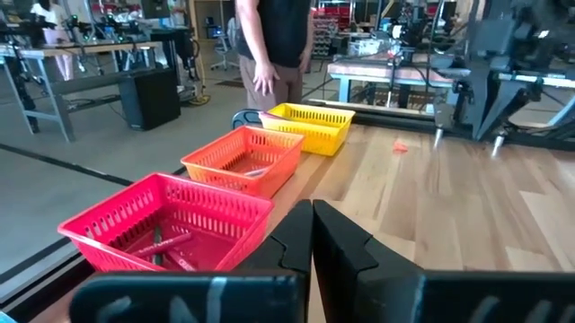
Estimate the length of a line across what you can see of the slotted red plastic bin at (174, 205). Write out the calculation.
Actual size ~ 17.2 cm
Edges: (63, 223), (266, 221)
Apparent size = sqrt((266 - 63)**2 + (223 - 221)**2) = 203 px
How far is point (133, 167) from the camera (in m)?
2.395
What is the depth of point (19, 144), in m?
2.837
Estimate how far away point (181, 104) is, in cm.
408.2
